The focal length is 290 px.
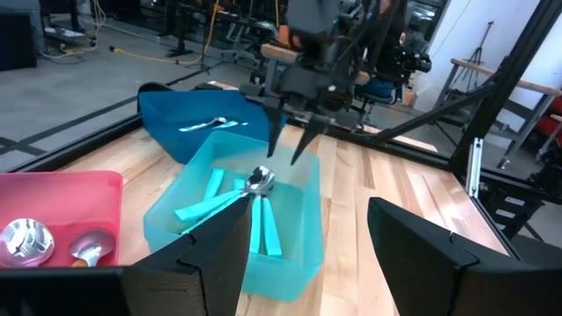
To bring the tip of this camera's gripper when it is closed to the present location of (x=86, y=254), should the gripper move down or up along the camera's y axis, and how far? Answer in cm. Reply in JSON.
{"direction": "down", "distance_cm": 7.5}

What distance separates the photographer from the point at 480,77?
3.843m

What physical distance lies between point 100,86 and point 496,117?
309.2cm

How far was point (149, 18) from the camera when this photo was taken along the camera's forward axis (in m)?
4.785

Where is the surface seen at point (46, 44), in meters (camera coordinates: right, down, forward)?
(-2.714, -1.335, 3.225)

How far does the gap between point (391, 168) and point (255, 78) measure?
212.8 cm

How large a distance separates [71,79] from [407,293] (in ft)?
11.207

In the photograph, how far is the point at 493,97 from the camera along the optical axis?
651mm

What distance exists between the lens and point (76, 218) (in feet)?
1.071

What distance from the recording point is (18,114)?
197.5 cm

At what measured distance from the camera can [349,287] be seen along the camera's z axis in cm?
34.7

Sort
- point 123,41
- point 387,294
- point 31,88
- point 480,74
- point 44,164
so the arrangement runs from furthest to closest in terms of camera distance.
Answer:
point 123,41 → point 480,74 → point 31,88 → point 44,164 → point 387,294

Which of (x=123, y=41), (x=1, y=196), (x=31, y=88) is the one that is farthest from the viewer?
(x=123, y=41)

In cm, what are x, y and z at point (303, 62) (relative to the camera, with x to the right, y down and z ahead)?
(2.5, -12.4, 36.0)

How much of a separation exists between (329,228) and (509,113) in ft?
13.150

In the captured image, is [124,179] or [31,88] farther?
[31,88]

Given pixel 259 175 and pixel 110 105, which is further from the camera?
pixel 110 105

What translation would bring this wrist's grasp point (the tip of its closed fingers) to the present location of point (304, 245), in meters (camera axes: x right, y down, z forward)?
(0.016, 0.091, 0.262)

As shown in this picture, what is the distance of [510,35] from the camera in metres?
3.795

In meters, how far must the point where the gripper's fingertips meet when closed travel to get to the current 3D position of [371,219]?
0.023

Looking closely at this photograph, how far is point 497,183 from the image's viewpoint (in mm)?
724

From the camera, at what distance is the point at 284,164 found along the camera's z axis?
496 mm

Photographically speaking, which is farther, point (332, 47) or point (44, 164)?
point (44, 164)

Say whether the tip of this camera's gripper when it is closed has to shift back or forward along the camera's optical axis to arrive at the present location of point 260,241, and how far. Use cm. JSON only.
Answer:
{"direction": "forward", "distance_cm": 25.8}

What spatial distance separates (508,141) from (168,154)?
4.173 m

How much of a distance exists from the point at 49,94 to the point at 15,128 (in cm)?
63.5

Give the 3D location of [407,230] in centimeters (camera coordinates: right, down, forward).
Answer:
(3.4, 1.9, 7.8)
